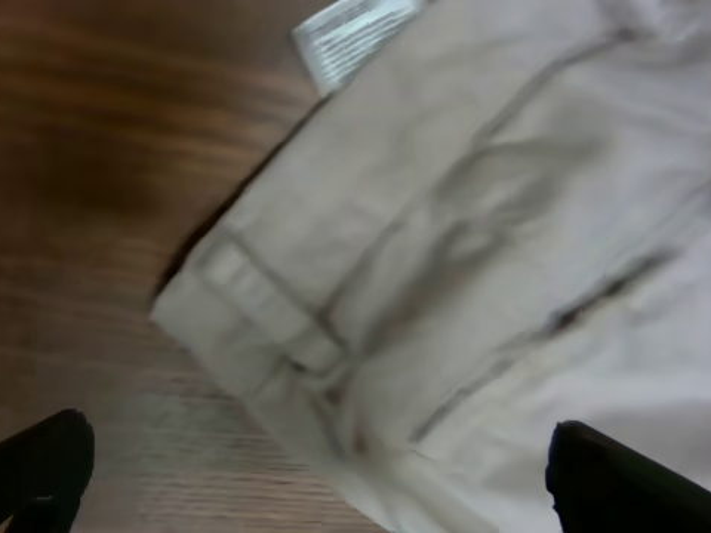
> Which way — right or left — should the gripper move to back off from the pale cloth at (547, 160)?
left
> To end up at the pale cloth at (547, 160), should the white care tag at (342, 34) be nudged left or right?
right
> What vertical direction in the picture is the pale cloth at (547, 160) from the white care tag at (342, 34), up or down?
down
